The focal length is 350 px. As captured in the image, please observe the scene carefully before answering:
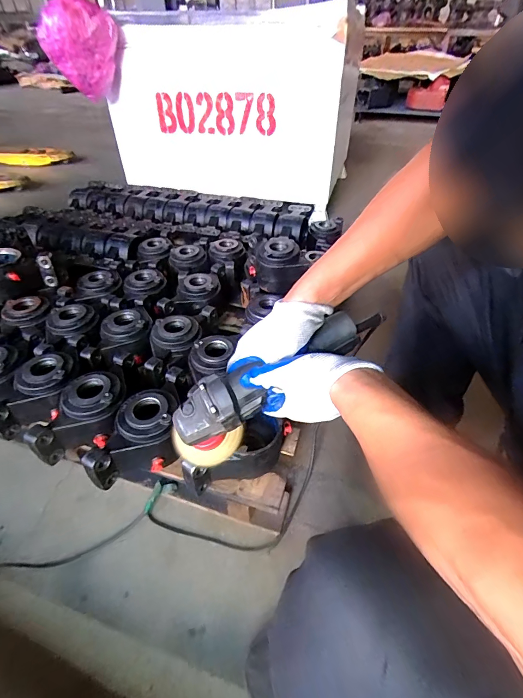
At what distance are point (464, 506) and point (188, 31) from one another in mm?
1759

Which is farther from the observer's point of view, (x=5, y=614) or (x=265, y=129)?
(x=265, y=129)

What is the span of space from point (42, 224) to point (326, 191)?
1154mm

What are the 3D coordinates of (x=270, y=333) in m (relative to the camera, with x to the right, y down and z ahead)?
(0.012, -0.020, 0.442)

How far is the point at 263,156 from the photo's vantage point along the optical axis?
1546 millimetres

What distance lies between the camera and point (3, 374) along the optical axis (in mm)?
680

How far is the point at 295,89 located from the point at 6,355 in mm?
1385

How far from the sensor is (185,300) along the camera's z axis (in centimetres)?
88.8

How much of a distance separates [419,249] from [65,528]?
73.7cm

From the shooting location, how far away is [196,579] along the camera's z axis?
59.9cm

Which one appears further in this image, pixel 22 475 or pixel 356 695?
pixel 22 475

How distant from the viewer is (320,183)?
158.8 cm

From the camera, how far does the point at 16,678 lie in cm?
51.1

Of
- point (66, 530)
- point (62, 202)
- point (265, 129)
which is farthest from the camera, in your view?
point (62, 202)

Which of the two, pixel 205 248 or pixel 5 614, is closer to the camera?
pixel 5 614

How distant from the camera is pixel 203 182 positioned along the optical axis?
1.630 m

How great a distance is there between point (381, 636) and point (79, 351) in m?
0.721

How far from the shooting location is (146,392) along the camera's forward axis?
2.067ft

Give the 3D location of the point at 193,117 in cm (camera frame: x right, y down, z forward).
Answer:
(-28.8, -99.6, 150.3)

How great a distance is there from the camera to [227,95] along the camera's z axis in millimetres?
1399

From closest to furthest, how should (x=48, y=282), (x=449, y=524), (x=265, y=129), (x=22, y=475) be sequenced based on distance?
(x=449, y=524) < (x=22, y=475) < (x=48, y=282) < (x=265, y=129)

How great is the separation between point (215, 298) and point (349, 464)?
1.650ft

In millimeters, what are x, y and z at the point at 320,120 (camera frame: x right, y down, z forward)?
(248, -951, 1453)
